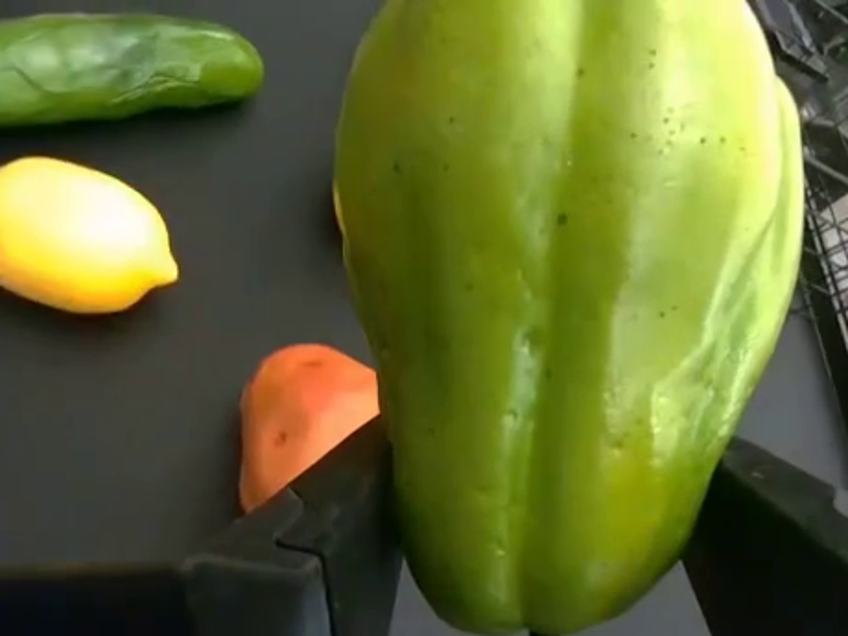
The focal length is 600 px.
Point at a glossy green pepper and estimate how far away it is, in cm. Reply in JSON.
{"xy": [572, 150], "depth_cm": 6.6}
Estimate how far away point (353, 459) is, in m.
0.083
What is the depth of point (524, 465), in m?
0.073
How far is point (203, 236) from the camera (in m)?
0.281
